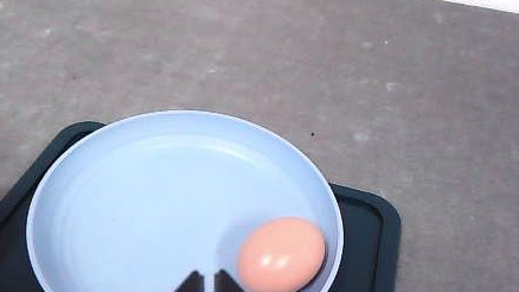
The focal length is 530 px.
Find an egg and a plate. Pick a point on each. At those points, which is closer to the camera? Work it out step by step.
Egg: at (282, 254), depth ≈ 31.0 cm
Plate: at (155, 200), depth ≈ 38.0 cm
Compare the depths: 31.0 < 38.0
Answer: egg
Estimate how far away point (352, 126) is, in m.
0.461
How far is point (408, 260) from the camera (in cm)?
36.2
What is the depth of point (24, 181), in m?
0.392
